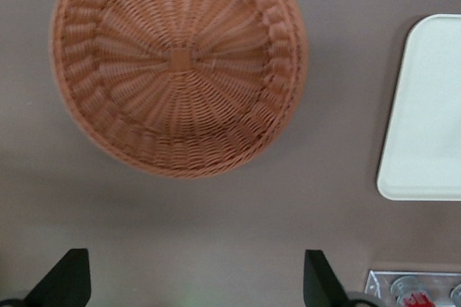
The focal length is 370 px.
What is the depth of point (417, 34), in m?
0.452
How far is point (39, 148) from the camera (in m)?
0.520
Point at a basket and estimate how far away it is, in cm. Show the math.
Position in the image: (179, 44)
Endpoints: (53, 49), (306, 49)
Span in the image = 306 − 53 = 253 px
Physical span ≈ 28.5 cm
Depth = focal length × physical span / span in the image = 370 × 28.5 / 253 = 41.7 cm
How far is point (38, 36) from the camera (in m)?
0.456
